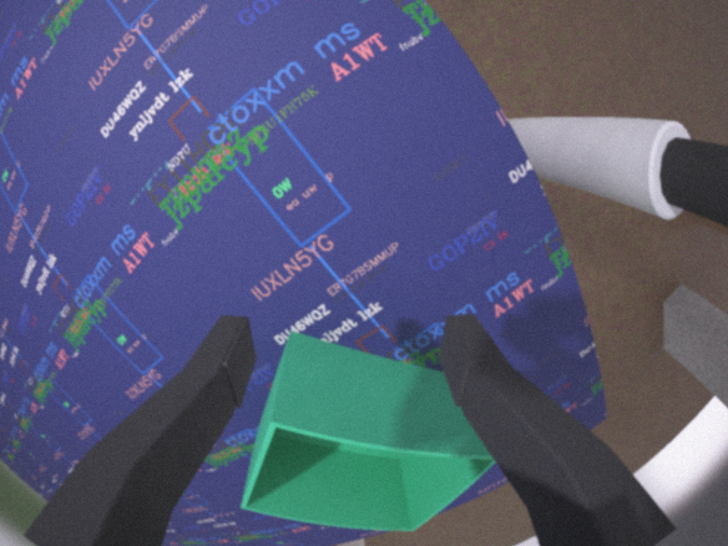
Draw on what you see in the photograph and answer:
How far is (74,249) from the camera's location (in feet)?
0.633

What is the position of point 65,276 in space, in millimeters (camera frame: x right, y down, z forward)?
(-267, 7, 201)

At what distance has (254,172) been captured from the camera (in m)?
0.186

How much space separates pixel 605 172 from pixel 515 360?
200 millimetres

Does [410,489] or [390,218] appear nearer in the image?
[390,218]

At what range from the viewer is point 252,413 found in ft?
0.878

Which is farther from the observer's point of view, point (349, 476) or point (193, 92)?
point (349, 476)

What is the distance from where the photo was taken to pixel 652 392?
167.5 cm

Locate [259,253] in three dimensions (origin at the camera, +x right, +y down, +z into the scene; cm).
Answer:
(-6.9, -1.3, 20.7)

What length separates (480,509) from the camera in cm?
199.3

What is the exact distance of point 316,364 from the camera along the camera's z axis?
20.9cm

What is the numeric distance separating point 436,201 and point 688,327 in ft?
6.592

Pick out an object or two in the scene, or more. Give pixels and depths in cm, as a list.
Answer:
- bin (367,416): 18.3 cm

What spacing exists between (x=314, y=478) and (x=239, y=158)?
26.7cm

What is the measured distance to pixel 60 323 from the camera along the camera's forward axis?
0.721ft

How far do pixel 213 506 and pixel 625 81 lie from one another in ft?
5.824

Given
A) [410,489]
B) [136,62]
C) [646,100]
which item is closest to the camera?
[136,62]

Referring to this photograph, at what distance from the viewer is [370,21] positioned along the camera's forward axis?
0.501 feet
